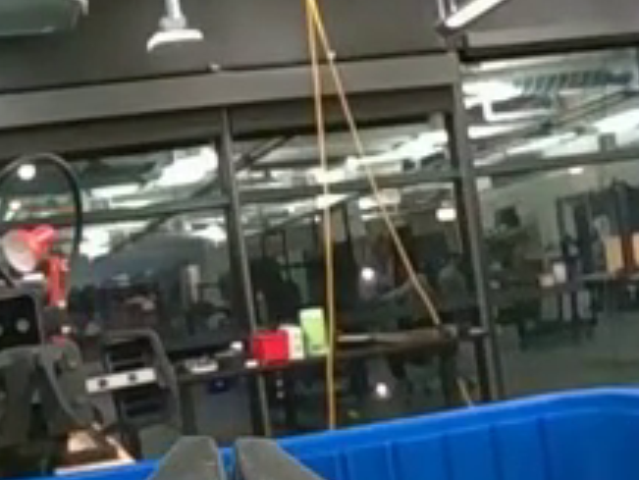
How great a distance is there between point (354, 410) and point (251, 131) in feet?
4.907

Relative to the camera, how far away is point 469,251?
16.662 ft

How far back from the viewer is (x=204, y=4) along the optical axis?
498.1 centimetres

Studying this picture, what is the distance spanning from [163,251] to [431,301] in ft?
4.444

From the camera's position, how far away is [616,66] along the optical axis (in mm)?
5496

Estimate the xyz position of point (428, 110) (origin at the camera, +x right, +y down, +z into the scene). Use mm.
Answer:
(534, -660, 5190)

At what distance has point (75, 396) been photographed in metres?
0.579

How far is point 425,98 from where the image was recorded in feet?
17.045

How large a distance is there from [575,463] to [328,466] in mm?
152

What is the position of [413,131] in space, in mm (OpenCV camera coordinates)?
(458, -553, 5159)

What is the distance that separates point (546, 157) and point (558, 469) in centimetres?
480.9

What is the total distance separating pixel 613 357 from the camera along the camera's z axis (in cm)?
516.8

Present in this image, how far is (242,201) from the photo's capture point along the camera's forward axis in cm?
485.5

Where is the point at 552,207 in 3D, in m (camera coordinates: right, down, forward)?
(1.162, -0.156, 5.237)

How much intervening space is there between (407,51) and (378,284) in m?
1.228

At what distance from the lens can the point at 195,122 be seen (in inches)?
192.15

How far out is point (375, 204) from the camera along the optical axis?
502.4 centimetres

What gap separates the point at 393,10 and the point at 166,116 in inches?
51.85
